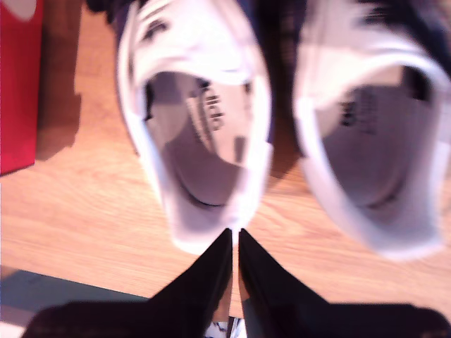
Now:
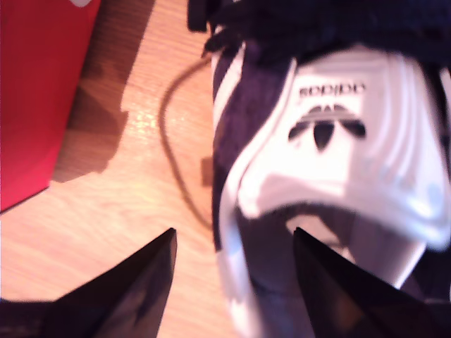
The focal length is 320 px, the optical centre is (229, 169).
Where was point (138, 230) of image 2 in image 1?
[109, 187]
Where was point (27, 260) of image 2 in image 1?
[31, 232]
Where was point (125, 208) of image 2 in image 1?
[95, 171]
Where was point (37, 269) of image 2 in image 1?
[40, 237]
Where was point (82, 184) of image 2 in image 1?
[60, 159]
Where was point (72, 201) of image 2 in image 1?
[55, 174]
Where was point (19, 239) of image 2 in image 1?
[22, 214]
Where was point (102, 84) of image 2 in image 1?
[58, 77]
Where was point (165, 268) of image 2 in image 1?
on the gripper
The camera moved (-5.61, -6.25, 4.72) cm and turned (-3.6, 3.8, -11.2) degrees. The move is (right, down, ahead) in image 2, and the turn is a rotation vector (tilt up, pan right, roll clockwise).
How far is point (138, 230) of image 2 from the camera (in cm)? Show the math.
Same point in image 1: (109, 187)
Lens distortion: small
Without the rotation = (109, 187) rotated by (3.6, -3.8, 11.2) degrees = (85, 141)
Disparity in y = 141 - 230 = -89 px
Pixels from centre = 141 - 169 = -28 px
Depth = (focal length * move down - pixels from centre * move ahead) / disparity = (320 * (-6.25) - (-28) * 4.72) / (-89) = (-2000 - (-132.16)) / (-89) = -1867.84 / (-89) = 21.0 cm
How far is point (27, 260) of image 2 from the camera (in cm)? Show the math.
Same point in image 1: (31, 232)
Lens distortion: small
Without the rotation = (31, 232) rotated by (3.6, -3.8, 11.2) degrees = (-5, 171)
Disparity in y = 171 - 260 = -89 px
Pixels from centre = 171 - 169 = 2 px
Depth = (focal length * move down - pixels from centre * move ahead) / disparity = (320 * (-6.25) - 2 * 4.72) / (-89) = (-2000 - 9.44) / (-89) = -2009.44 / (-89) = 22.6 cm
